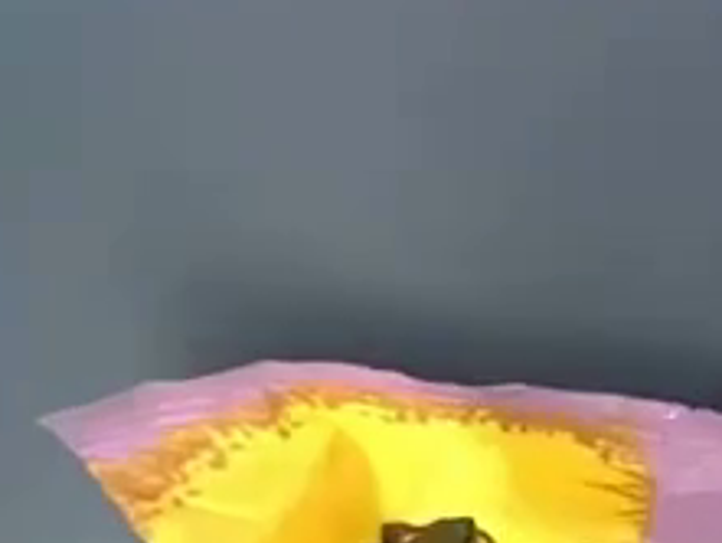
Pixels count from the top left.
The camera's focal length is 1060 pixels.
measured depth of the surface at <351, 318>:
110 mm
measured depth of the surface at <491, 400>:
101 mm
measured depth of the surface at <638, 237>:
92 mm
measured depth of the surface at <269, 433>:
106 mm
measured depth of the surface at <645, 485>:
95 mm
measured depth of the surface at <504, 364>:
104 mm
